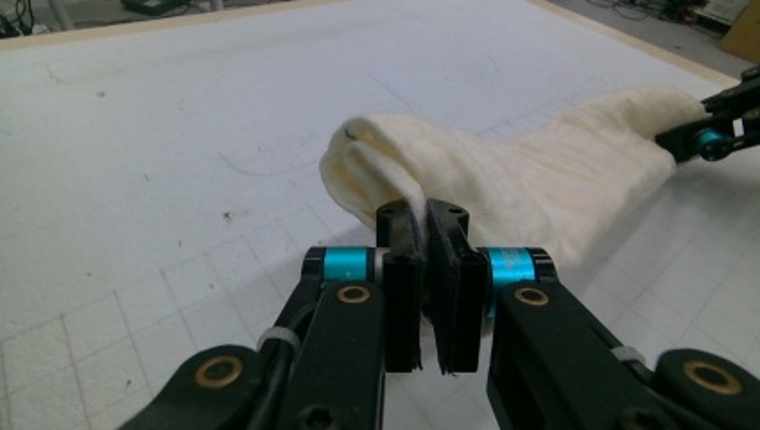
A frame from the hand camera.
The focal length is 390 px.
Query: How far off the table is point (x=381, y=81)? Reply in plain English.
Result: It's 0 millimeters up.
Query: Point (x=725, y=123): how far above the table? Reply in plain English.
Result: Its height is 46 millimeters.
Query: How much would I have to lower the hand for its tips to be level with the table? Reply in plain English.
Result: I'd estimate 73 millimeters.
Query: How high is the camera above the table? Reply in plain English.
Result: The camera is at 160 millimeters.
